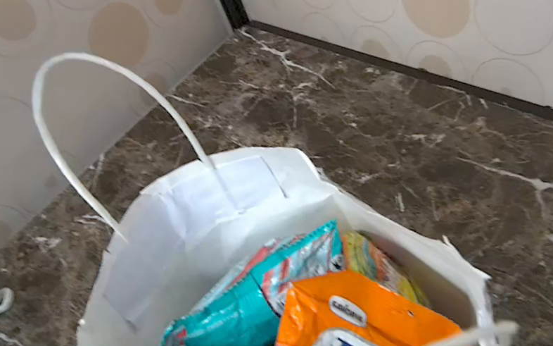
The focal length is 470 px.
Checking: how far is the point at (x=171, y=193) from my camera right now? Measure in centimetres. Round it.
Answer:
I'd estimate 32 cm.
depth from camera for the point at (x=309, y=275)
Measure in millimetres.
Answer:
That's 264 mm.
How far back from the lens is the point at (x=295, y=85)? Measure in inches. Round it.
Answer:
Somewhere near 30 in.
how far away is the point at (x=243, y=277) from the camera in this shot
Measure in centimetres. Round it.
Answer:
The point at (x=243, y=277) sits about 28 cm away.
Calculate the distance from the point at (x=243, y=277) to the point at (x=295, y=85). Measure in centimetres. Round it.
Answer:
Roughly 51 cm in a straight line.
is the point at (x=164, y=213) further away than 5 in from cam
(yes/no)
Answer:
Yes.
